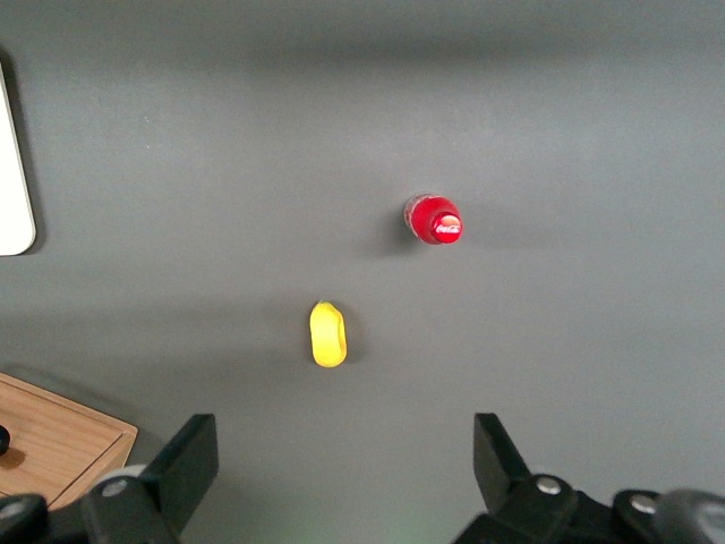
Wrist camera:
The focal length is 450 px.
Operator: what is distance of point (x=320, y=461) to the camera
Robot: 25.6 in
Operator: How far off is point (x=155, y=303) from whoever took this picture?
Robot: 23.3 in
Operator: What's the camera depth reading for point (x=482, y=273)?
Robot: 23.6 in
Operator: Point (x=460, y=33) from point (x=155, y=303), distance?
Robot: 20.0 in
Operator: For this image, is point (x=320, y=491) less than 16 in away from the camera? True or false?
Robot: false
